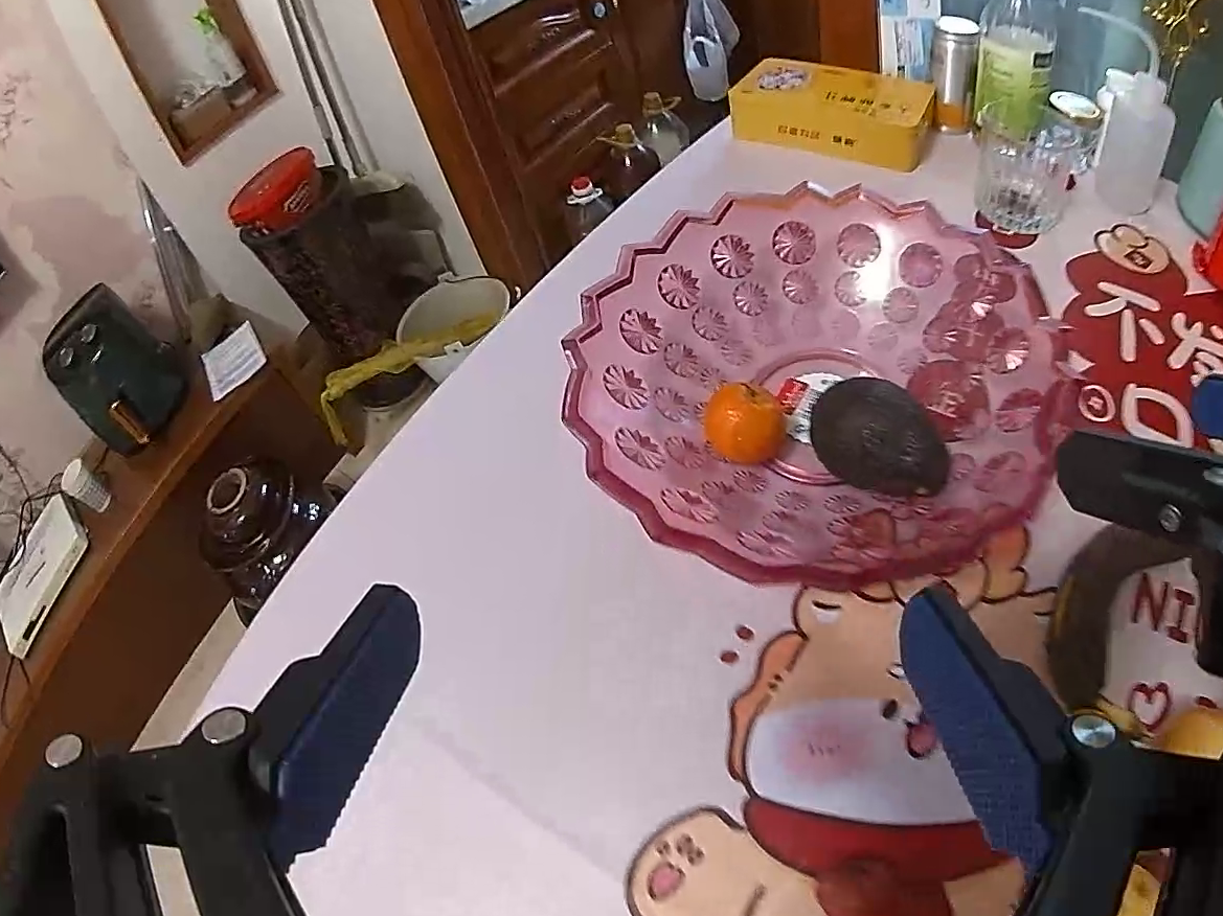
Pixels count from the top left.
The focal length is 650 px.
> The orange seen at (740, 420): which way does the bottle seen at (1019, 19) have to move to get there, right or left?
left
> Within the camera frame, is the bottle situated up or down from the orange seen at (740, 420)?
up
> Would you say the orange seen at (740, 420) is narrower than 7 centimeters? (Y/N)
Y.
